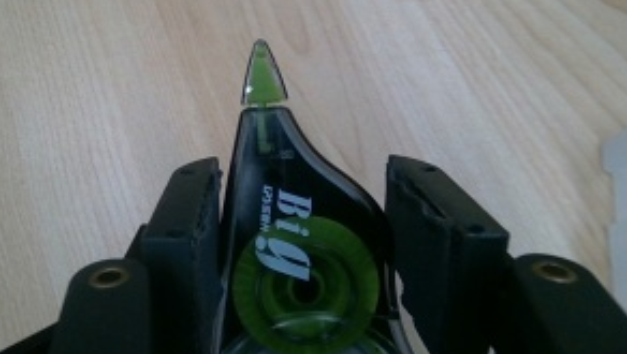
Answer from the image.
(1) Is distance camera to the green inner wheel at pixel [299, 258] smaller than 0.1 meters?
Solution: yes
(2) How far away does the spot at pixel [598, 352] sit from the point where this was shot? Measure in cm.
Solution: 5.6 centimeters
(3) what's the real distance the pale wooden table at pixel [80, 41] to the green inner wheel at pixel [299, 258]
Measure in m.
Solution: 0.131 meters
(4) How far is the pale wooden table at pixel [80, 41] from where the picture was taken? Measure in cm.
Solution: 15.9 centimeters
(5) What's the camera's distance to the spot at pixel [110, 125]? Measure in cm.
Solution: 15.2 centimeters
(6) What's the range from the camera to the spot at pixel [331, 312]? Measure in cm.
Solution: 7.6 centimeters
